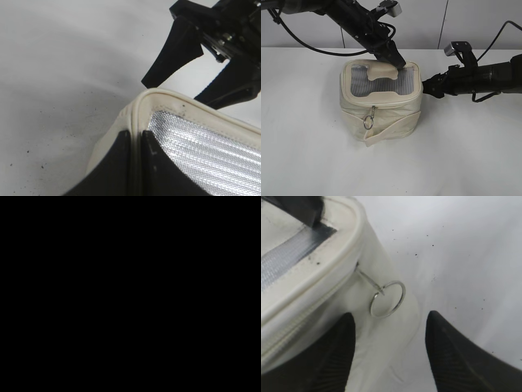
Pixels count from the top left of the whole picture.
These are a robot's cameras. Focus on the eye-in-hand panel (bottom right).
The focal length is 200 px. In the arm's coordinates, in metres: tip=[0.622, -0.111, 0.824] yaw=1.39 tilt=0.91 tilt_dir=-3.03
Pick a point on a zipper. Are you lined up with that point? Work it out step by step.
Zipper: pixel (297, 322)
Where the gripper would land if it went straight down: (417, 345)
Offset right in the image ≈ -0.031 m
Offset up in the image ≈ -0.003 m
Image right, in the arm's axes = (cos(yaw), sin(yaw)) = (cos(1.39), sin(1.39)) = (0.180, 0.984)
Image up, in the arm's axes = (-sin(yaw), cos(yaw)) = (-0.984, 0.180)
Move = offset right × image right + offset up × image up = -0.031 × (0.180, 0.984) + (-0.003) × (-0.984, 0.180) = (-0.003, -0.031) m
New position = tip + move = (0.622, -0.111) + (-0.003, -0.031) = (0.619, -0.142) m
Distance to move = √((-0.003)² + (-0.031)²) = 0.031 m
Lined up (within 0.02 m)? 0.031 ≥ 0.02, so no
